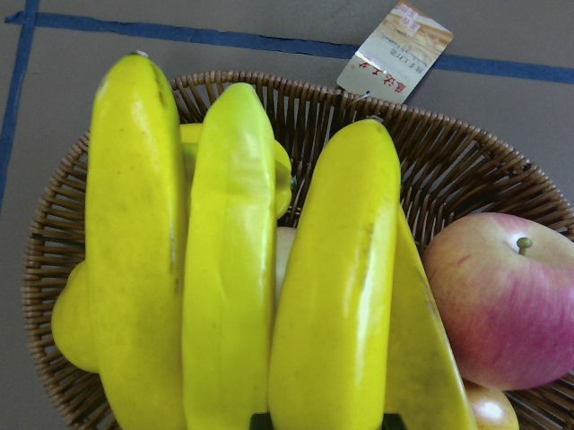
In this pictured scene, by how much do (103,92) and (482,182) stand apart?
0.651 ft

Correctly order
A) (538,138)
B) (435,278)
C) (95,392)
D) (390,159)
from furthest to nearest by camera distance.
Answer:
(538,138) > (95,392) > (435,278) > (390,159)

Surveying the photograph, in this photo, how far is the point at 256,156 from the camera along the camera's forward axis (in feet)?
0.499

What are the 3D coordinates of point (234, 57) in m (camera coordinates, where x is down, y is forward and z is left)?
(-0.103, 0.274, 0.035)

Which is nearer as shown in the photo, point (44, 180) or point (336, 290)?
point (336, 290)

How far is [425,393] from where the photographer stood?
0.156 metres

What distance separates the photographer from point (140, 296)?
155 mm

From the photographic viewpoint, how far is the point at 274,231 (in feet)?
0.499

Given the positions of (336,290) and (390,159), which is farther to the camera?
(390,159)

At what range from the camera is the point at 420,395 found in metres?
0.156

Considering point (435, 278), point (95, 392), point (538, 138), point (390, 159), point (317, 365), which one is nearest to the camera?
point (317, 365)

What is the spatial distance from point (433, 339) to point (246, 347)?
0.243 feet

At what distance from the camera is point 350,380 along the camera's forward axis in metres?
0.123

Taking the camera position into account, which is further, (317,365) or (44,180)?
(44,180)

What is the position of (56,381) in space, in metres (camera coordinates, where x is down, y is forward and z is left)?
(0.092, 0.227, 0.127)

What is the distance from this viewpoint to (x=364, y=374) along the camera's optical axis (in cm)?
12.5

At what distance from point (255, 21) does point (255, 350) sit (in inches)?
8.70

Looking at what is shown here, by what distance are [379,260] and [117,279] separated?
9.7 cm

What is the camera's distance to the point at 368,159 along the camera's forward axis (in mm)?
147

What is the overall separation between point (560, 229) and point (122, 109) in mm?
222

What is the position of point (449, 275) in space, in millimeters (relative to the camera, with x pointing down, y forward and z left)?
(28, 184, -72)

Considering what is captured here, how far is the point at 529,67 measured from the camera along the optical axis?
263 mm

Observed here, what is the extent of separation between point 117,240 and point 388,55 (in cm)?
19.7
